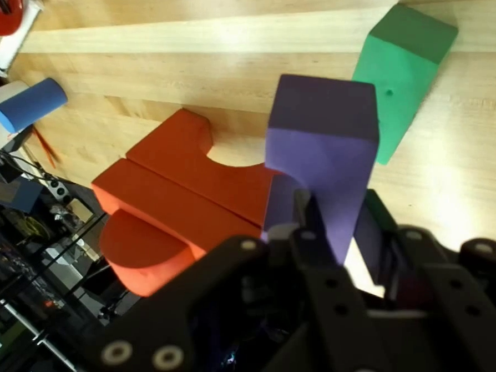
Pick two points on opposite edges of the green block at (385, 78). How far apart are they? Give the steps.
Real size ≈ 3.8 cm
Opposite edges: (356, 63), (424, 99)
Size in the image = √((424 - 356)² + (99 - 63)²) = 77 px
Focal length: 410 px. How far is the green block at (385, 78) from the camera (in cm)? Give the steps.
Distance from the camera = focal length · real size / size in the image = 410 · 3.8 / 77 = 20.2 cm
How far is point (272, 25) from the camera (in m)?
0.27
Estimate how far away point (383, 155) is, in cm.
23.7
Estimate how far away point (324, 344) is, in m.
0.07
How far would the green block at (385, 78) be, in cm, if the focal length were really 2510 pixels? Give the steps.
Distance from the camera = focal length · real size / size in the image = 2510 · 3.8 / 77 = 123.9 cm
